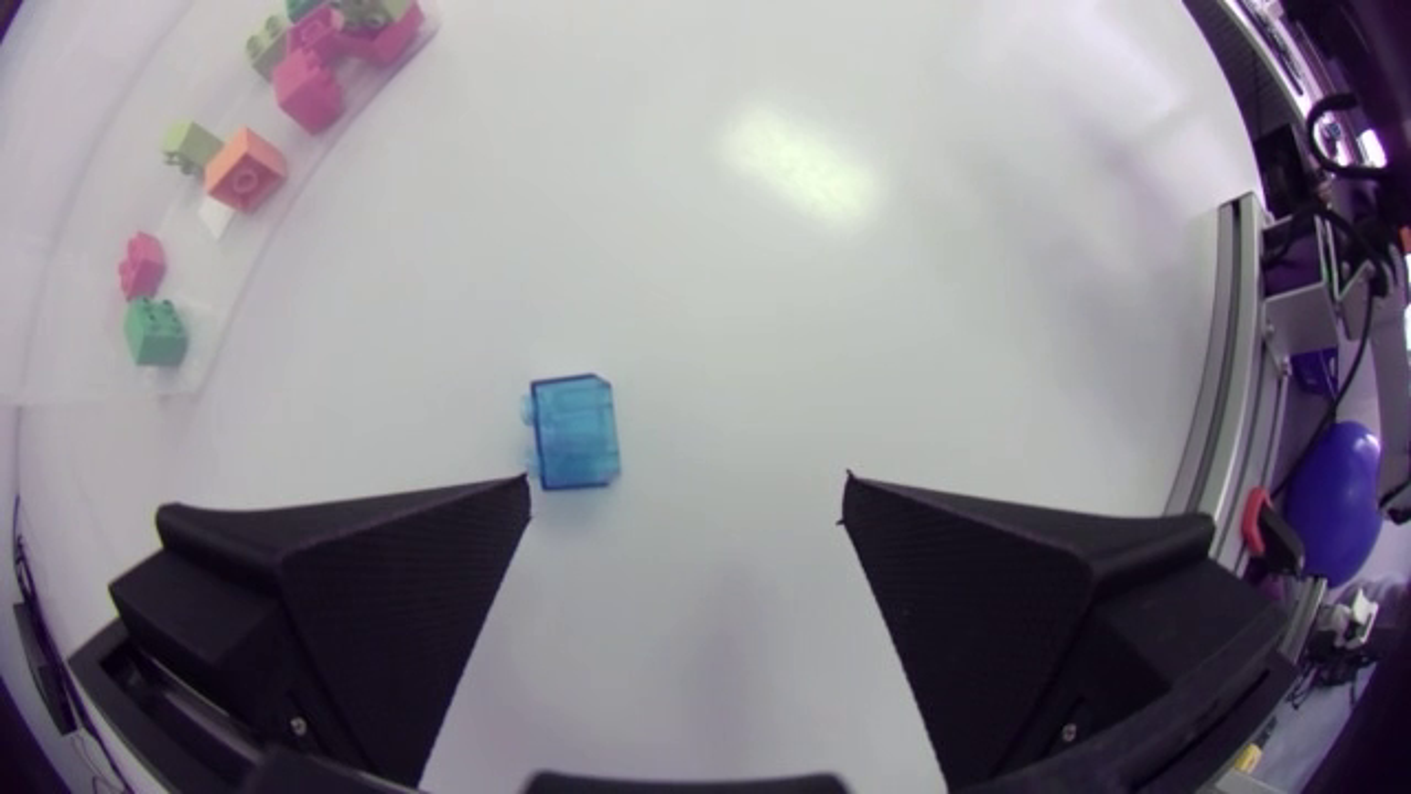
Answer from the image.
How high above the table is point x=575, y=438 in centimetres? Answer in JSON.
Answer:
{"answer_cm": 3.1}
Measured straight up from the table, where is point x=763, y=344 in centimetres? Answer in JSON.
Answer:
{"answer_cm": 0.0}
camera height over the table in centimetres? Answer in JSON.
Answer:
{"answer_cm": 16.6}
